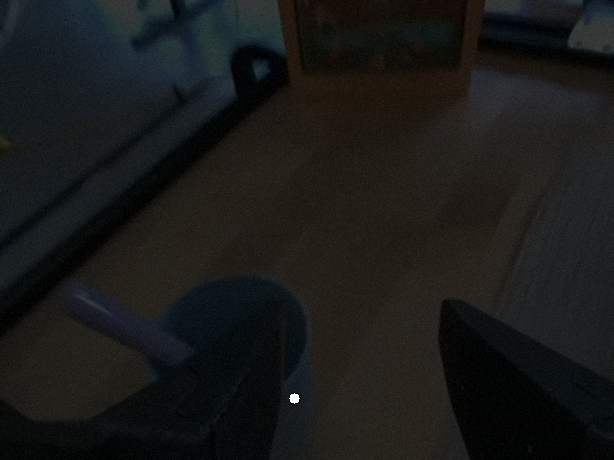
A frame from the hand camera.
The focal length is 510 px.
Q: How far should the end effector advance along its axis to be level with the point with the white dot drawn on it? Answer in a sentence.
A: Along where the gripper points, the separation between its tips and the point with the white dot drawn on it is 9.8 cm.
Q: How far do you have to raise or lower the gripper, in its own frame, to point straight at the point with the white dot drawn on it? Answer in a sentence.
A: In the eye-in-hand camera, the up/down gap between the gripper's aim and the point with the white dot drawn on it is 10.0 cm down.
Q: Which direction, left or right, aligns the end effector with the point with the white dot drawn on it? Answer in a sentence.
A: With respect to the fingers, the point with the white dot drawn on it is located on the left.
